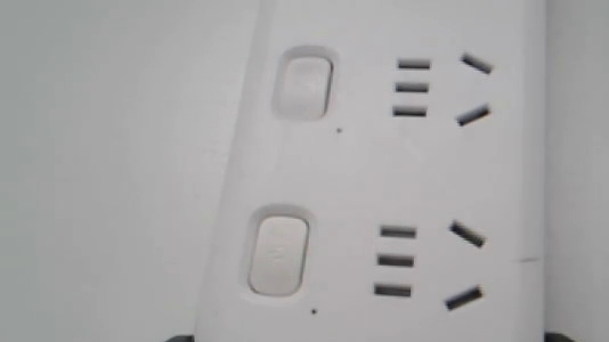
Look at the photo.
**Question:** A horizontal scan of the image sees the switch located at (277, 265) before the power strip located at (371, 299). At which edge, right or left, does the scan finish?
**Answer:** right

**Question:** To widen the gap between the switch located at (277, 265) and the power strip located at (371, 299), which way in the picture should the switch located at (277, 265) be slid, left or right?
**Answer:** left

